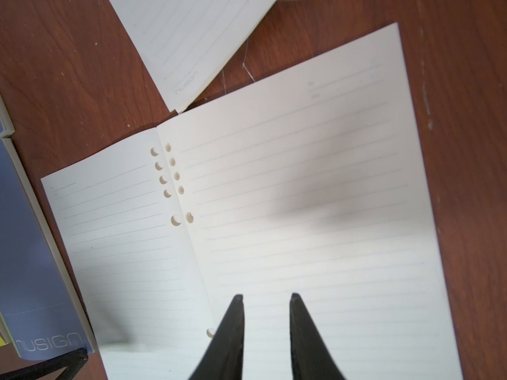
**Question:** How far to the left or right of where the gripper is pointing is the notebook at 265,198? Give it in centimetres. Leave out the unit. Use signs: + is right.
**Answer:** -0.5

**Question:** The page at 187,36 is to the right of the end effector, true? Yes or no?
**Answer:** No.

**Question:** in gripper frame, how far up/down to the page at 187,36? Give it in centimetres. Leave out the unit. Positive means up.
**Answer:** 10.7

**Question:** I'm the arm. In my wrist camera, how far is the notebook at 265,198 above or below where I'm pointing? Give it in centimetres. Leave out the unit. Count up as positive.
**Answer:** 2.2

